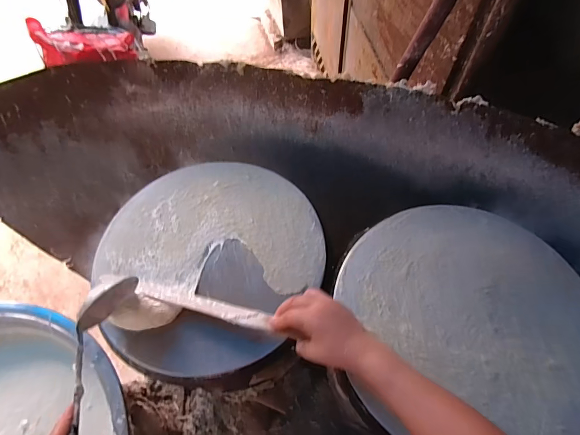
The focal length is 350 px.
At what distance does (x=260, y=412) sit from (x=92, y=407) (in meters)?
0.482

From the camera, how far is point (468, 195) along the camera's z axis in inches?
28.37

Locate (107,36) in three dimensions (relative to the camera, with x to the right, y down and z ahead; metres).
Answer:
(-0.640, -0.635, 1.244)

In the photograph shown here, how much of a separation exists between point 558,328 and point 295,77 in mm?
567

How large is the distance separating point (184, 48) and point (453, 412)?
2.556 m

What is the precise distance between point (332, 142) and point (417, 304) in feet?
1.331

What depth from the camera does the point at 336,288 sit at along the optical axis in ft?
1.794

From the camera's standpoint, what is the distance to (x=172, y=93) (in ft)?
2.414

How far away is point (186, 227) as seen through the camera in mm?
606

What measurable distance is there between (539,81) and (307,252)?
1029 mm

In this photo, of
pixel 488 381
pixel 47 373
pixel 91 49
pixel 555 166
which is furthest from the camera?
pixel 91 49

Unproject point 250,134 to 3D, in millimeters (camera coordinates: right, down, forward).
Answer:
(-90, -192, 817)

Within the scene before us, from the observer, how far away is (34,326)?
0.673 meters

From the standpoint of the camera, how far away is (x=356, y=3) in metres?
1.206

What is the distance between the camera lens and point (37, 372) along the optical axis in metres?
0.660

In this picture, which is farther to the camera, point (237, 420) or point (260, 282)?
point (237, 420)

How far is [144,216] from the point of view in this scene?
2.048 feet

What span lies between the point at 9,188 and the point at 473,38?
3.292 ft

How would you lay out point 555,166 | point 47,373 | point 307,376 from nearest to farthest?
point 555,166 < point 47,373 < point 307,376

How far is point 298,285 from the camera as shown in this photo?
1.806ft

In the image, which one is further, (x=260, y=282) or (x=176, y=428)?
(x=176, y=428)

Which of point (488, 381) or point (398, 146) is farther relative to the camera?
point (398, 146)

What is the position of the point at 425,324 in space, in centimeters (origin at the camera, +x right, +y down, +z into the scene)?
(19.5, 15.4, 50.1)
